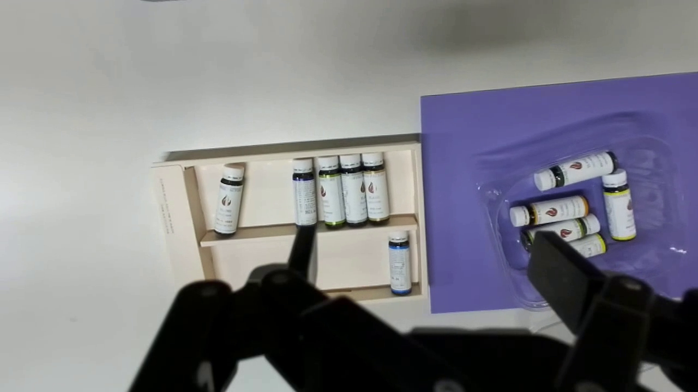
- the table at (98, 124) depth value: 43.3 cm.
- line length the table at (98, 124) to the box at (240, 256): 21.0 cm.
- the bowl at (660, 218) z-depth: 45.4 cm.
